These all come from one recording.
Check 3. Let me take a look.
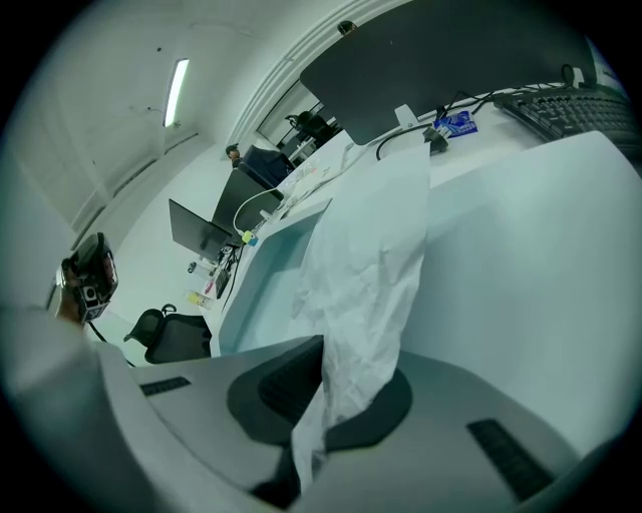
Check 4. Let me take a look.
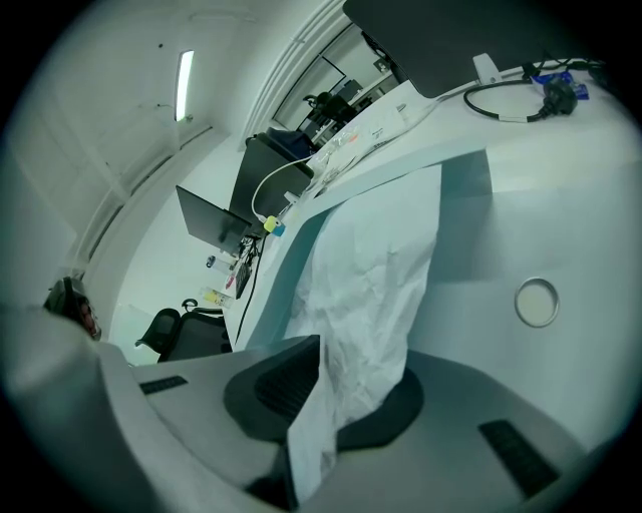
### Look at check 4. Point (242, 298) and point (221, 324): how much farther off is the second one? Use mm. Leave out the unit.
250

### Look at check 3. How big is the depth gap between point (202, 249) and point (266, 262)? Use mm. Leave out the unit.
595

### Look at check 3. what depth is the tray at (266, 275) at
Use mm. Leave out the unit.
362

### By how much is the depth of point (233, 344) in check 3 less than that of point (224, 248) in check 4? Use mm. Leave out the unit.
714

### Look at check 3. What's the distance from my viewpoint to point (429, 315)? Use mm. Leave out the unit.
111

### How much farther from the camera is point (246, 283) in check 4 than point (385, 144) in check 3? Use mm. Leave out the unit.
334

